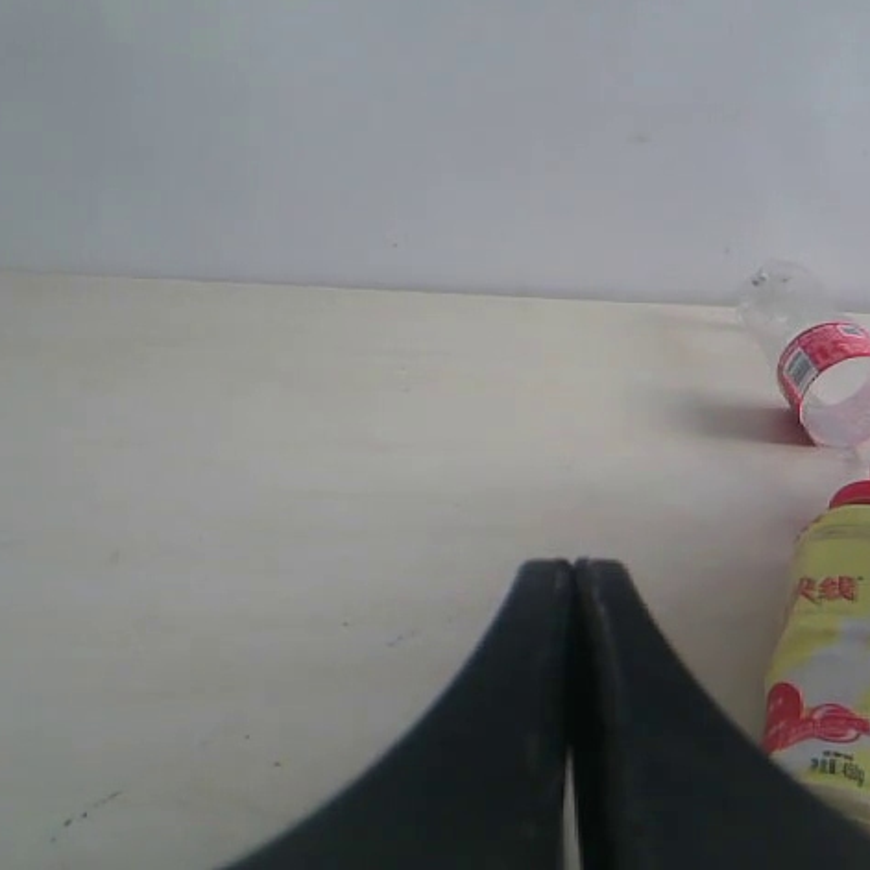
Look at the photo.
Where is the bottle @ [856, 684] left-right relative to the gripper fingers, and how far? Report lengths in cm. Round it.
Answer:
Taken left-right from the claw, the bottle @ [856, 684] is located 9 centimeters right.
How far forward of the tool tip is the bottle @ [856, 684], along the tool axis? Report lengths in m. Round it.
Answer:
The forward distance from the fingertips along the gripper's pointing direction to the bottle @ [856, 684] is 0.15 meters.
